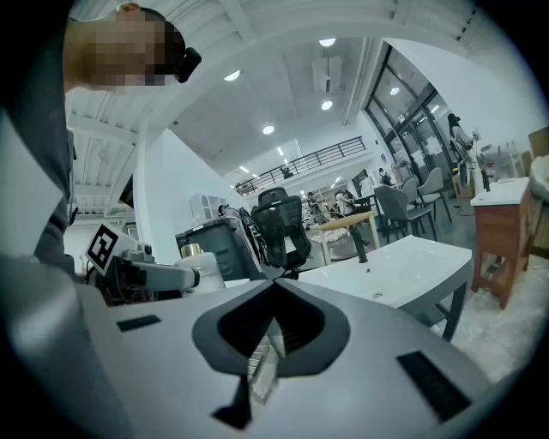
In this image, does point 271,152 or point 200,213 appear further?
point 271,152

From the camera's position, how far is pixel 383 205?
1180 millimetres

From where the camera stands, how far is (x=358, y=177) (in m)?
5.817

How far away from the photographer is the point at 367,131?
431.0cm

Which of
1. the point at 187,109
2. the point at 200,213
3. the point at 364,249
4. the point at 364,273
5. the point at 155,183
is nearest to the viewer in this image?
the point at 364,273

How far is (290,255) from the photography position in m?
1.244

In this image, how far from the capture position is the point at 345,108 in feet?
14.490

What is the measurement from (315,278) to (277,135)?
6.466 metres

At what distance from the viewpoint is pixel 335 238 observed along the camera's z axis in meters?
1.233

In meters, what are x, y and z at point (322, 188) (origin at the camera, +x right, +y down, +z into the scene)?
(2.302, -1.387, 6.042)

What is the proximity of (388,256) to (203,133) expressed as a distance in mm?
6358

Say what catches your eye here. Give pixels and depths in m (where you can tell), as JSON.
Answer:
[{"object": "bottle", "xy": [196, 261], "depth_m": 0.155}, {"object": "sink counter", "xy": [403, 267]}]

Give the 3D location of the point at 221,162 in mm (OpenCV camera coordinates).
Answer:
(-2757, -2800, 6135)

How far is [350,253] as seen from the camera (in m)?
0.845

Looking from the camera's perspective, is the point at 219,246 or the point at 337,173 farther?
the point at 337,173

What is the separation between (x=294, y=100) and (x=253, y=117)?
1745 millimetres

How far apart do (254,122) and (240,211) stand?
13.976 ft

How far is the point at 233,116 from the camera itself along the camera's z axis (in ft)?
13.505
